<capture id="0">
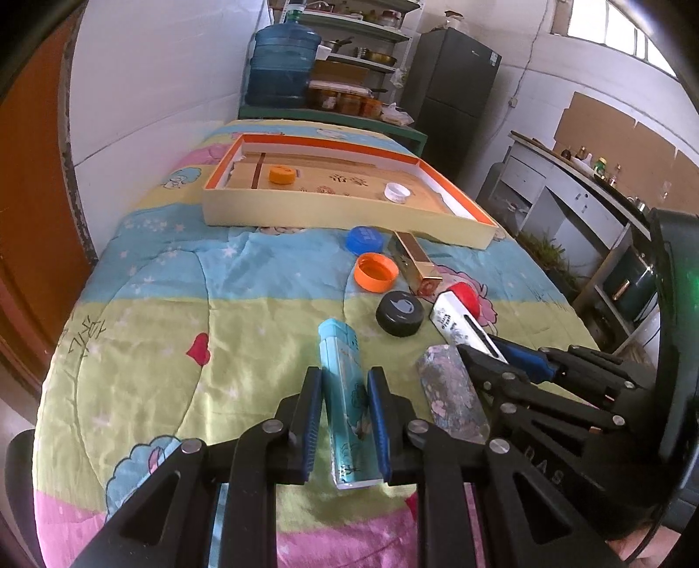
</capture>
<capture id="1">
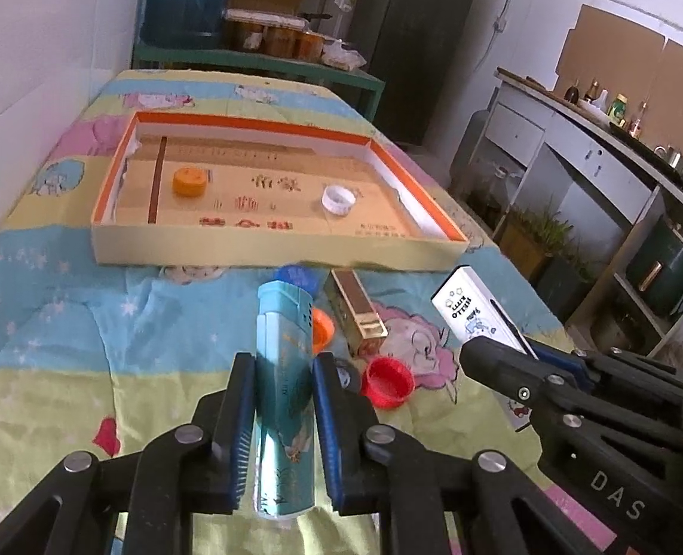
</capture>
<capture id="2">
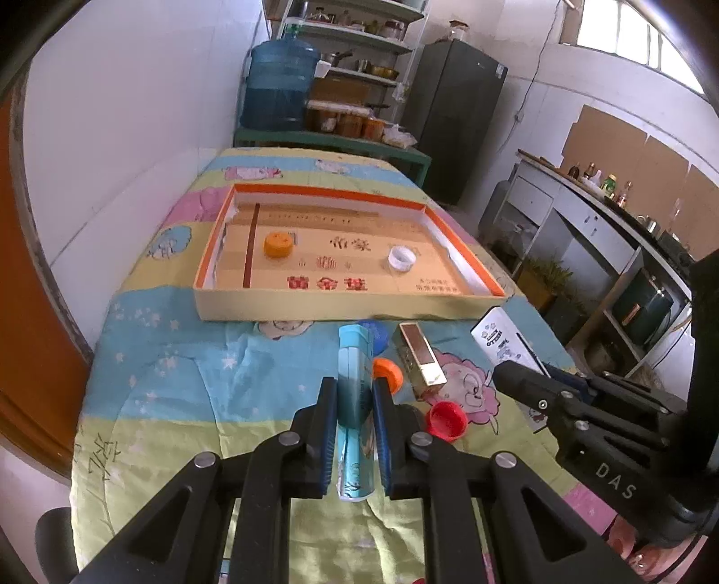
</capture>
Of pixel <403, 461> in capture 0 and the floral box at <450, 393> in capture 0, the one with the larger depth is the floral box at <450, 393> in capture 0.
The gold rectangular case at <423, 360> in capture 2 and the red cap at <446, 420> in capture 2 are 49 mm apart.
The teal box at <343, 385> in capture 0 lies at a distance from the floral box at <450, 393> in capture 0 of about 58 mm.
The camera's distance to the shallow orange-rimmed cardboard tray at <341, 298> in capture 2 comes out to 211 mm.
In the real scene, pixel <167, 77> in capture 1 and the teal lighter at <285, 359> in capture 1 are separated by 710 mm, point to point.
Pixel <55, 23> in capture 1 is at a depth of 228 mm.
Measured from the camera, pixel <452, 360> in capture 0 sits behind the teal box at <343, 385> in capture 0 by 25 mm.
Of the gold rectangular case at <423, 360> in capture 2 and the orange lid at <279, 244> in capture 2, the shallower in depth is the gold rectangular case.
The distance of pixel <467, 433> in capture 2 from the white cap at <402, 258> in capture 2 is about 205 mm.
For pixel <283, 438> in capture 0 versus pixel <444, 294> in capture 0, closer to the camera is pixel <283, 438> in capture 0.
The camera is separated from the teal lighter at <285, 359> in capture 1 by 115 mm.
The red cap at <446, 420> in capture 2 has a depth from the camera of 183 mm.
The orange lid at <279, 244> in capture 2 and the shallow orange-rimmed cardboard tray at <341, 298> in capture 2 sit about 99 mm from each other.
